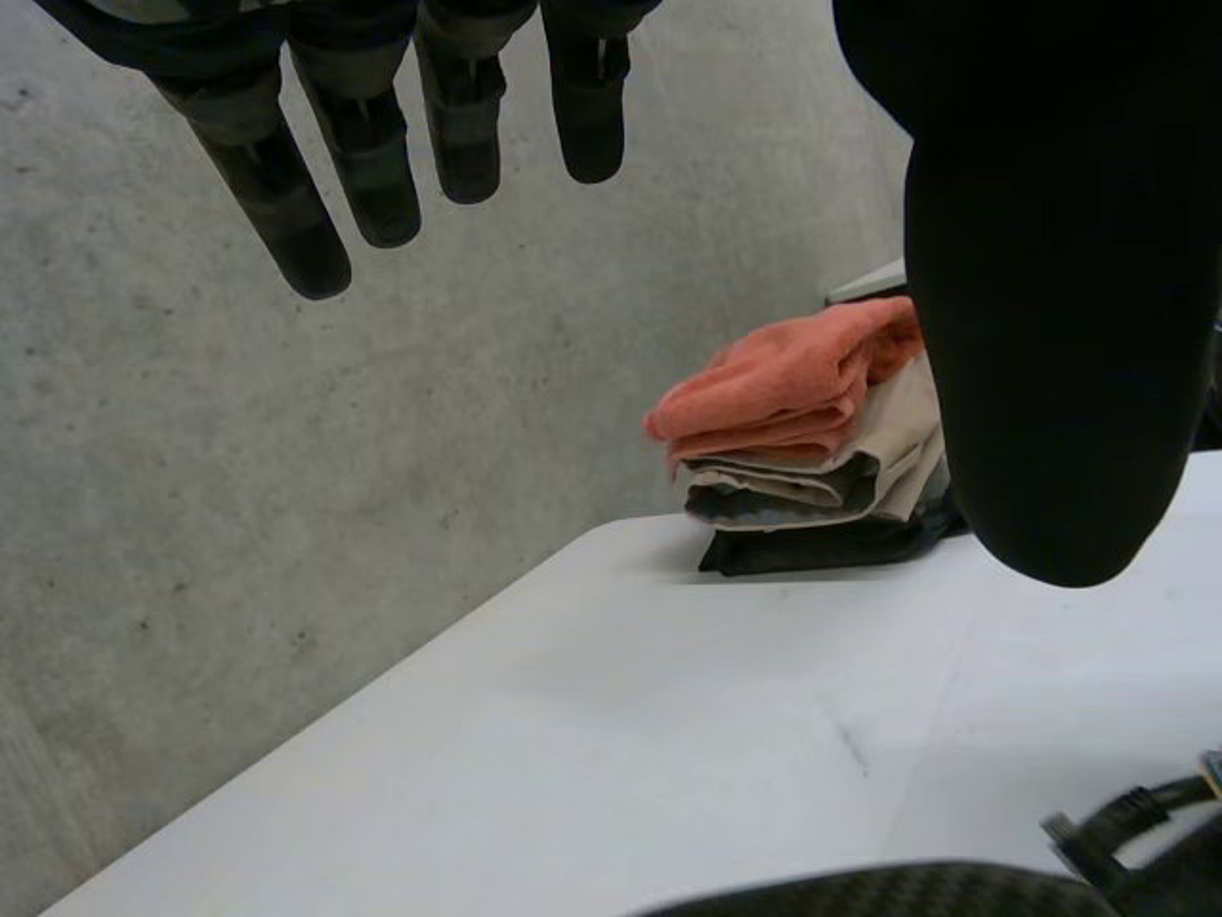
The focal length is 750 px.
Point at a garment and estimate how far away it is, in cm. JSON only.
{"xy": [787, 386], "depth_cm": 56.8}
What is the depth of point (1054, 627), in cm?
44.9
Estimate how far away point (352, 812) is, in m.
0.512
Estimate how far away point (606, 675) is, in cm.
58.3
